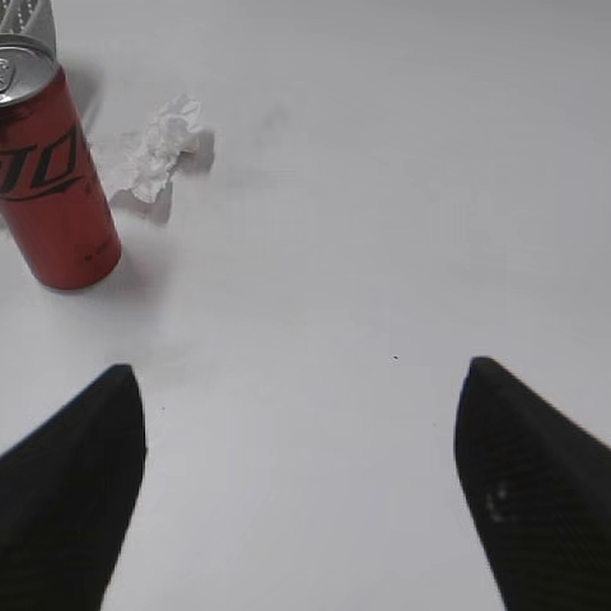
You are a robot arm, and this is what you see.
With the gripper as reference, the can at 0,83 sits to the left.
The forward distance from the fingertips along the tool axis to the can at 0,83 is 19.6 cm.
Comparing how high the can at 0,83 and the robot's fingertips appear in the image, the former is higher.
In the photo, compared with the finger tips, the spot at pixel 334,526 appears lower.
